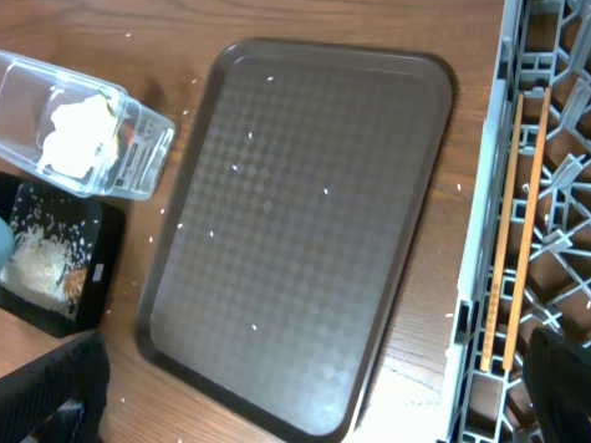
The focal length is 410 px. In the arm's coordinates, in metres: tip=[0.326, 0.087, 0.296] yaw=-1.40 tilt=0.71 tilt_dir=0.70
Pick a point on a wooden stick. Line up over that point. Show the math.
Wooden stick: pixel (545, 101)
Spot straight below the gripper: (451, 308)
Gap right in the picture ≈ 0.087 m
Gap up in the picture ≈ 0.177 m
Picture right, in the arm's axes = (cos(yaw), sin(yaw)) = (cos(-1.40), sin(-1.40)) = (0.170, -0.985)
Picture up, in the arm's axes = (-sin(yaw), cos(yaw)) = (0.985, 0.170)
Move = gap right × picture right + gap up × picture up = 0.087 × (0.170, -0.985) + 0.177 × (0.985, 0.170) = (0.189, -0.056) m
Target = tip + move = (0.326, 0.087) + (0.189, -0.056) = (0.515, 0.031) m
Distance to move = √(0.189² + (-0.056)²) = 0.197 m
Lined up before moving (within 0.02 m)? 0.197 ≥ 0.02, so no
